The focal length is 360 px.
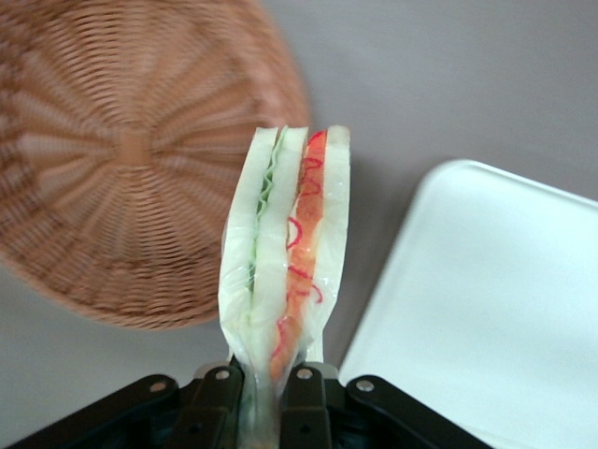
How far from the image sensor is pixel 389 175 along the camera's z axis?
0.30 meters

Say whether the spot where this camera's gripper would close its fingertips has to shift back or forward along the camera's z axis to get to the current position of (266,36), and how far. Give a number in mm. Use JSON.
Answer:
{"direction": "forward", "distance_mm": 56}

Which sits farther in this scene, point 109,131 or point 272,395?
point 109,131

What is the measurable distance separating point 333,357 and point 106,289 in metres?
0.22

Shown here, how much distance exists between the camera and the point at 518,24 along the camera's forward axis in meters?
0.25

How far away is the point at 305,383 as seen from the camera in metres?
0.11

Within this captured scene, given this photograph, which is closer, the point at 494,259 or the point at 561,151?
the point at 561,151

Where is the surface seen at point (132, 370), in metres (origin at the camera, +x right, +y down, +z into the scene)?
(-0.187, 0.156, 0.397)

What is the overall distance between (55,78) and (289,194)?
0.26 m

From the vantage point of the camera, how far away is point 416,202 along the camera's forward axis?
29.8cm

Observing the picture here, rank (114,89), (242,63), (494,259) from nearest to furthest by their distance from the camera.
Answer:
(242,63), (114,89), (494,259)

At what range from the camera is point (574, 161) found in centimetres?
27.8

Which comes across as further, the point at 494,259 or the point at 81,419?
the point at 494,259

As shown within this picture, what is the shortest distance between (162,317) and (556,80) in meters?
0.36

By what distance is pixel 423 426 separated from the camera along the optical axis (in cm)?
9.2

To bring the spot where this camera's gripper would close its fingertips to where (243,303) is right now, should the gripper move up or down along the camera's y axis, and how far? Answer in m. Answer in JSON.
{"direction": "up", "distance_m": 0.025}

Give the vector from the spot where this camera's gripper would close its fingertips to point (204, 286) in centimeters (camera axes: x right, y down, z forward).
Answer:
(-7.1, -0.3, 14.6)

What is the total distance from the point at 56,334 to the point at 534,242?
0.48m

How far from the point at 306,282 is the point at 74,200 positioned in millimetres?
279

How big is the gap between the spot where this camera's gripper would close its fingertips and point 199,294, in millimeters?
162

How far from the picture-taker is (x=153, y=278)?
1.084 feet

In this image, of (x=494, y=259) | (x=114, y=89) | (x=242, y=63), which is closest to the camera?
(x=242, y=63)

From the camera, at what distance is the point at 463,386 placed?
0.35m

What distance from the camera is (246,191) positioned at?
6.24 inches

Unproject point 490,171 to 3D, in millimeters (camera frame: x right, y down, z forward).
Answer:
(149, -46, 285)

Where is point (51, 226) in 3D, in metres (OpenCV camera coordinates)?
(-0.226, -0.002, 0.325)

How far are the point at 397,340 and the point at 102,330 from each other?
0.31m
